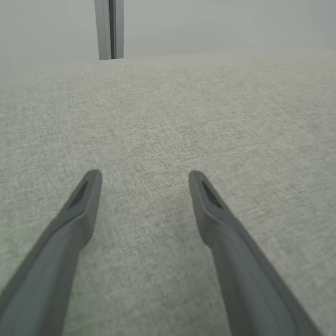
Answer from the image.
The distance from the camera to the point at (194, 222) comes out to 10.6 centimeters.
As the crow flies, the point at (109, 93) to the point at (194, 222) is 13.2 centimeters.
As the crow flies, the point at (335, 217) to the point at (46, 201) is 14.2 centimeters.
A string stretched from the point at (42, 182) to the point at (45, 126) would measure 5.1 centimeters.
